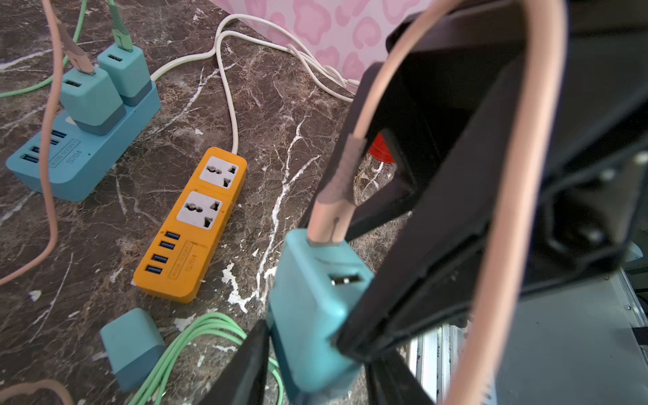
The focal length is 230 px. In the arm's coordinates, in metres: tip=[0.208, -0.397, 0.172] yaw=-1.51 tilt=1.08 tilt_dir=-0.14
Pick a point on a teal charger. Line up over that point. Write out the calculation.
Teal charger: pixel (307, 315)
Where the gripper would land: (317, 329)
Offset right in the picture: about -0.014 m
Offset up in the picture: about 0.001 m
Picture right, in the arm's axes = (cos(yaw), sin(yaw)) = (cos(-1.51), sin(-1.51)) = (0.061, -0.998)
Picture up, in the arm's axes = (-sin(yaw), cos(yaw)) = (0.998, 0.061)
Move = offset right * picture right + offset up * picture up = -0.014 * (0.061, -0.998) + 0.001 * (0.998, 0.061) = (0.000, 0.014) m
Target = tip + move = (0.208, -0.397) + (0.000, 0.014) = (0.208, -0.383) m
Length of the move = sqrt(0.000^2 + 0.014^2) = 0.014 m
Lined up to begin with (within 0.02 m)? 0.014 < 0.02, so yes
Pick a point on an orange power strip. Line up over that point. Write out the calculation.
Orange power strip: pixel (190, 227)
Where the gripper would land: (317, 329)
Offset right in the picture: about -0.084 m
Offset up in the picture: about 0.093 m
Picture right, in the arm's axes = (cos(yaw), sin(yaw)) = (cos(-1.51), sin(-1.51)) = (0.061, -0.998)
Picture up, in the arm's axes = (-sin(yaw), cos(yaw)) = (0.998, 0.061)
Move = offset right * picture right + offset up * picture up = -0.084 * (0.061, -0.998) + 0.093 * (0.998, 0.061) = (0.088, 0.090) m
Target = tip + move = (0.208, -0.397) + (0.088, 0.090) = (0.296, -0.307) m
Length of the move = sqrt(0.088^2 + 0.090^2) = 0.126 m
Lined up to begin with (within 0.02 m)? 0.126 >= 0.02, so no
